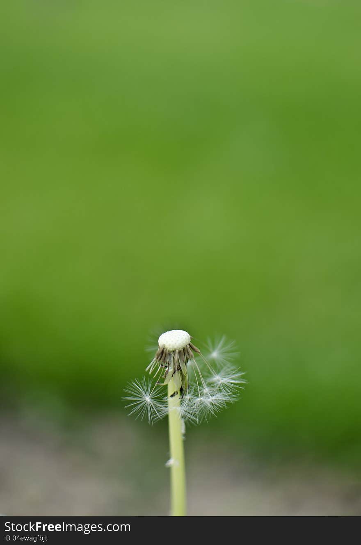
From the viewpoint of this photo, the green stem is twenty-four centimetres away.
